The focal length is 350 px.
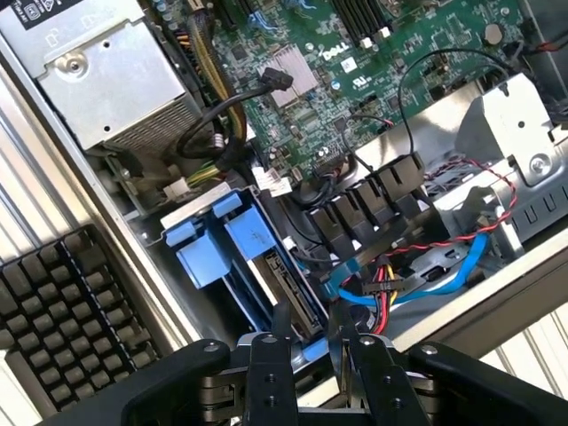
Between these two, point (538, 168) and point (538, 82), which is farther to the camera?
point (538, 82)

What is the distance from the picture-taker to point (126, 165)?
0.729 ft

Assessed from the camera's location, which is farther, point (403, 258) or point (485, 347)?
point (403, 258)

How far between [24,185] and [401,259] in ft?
1.176

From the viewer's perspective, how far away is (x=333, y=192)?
354mm

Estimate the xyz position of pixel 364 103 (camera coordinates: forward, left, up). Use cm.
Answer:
(33.8, -7.8, 11.0)

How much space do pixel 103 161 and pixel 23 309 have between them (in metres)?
0.215

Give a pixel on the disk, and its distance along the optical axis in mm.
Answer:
(265, 267), 215 mm

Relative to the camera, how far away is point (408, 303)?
0.776 ft

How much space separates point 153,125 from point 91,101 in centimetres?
3.5

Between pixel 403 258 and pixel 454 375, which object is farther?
pixel 403 258

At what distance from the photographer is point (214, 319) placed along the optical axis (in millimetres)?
249

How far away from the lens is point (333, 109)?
0.345 m

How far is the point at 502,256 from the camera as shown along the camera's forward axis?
0.767ft

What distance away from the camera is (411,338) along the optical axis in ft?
0.688

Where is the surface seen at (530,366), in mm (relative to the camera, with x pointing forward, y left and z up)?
(418, -299, -182)

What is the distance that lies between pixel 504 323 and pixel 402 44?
273mm

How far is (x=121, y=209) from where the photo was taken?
0.192 metres
